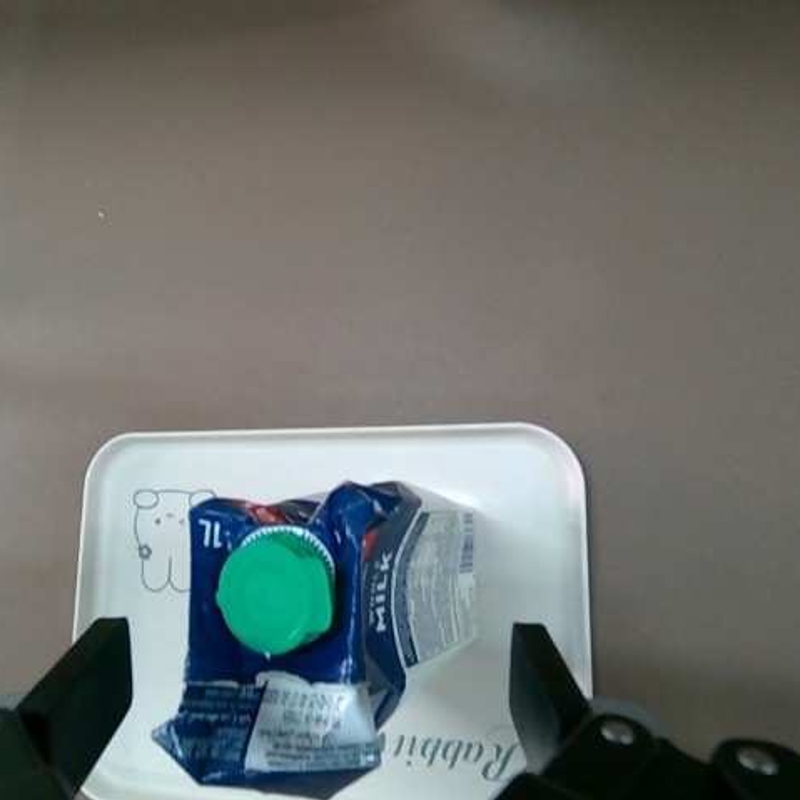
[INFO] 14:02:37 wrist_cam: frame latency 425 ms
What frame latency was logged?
425 ms
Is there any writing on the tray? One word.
Yes
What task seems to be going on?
Picking up a carton
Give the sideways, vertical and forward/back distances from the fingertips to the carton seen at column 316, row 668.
0.003m left; 0.011m down; 0.005m forward.
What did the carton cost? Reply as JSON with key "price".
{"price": "can't tell from the photo"}
